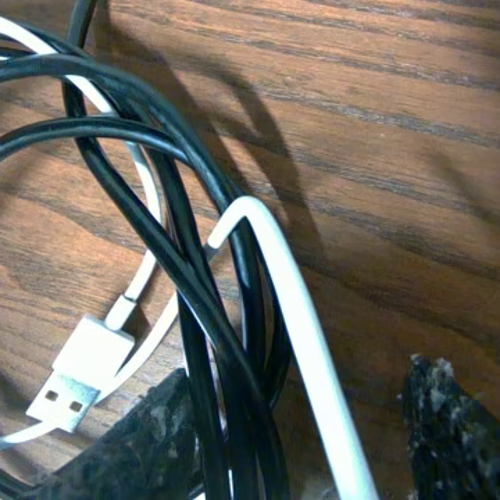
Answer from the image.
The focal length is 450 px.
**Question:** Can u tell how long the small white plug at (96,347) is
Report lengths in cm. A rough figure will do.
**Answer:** 3 centimeters.

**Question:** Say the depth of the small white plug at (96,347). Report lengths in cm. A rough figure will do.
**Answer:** 11 centimeters.

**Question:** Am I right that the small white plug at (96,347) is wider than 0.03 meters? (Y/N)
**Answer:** N.

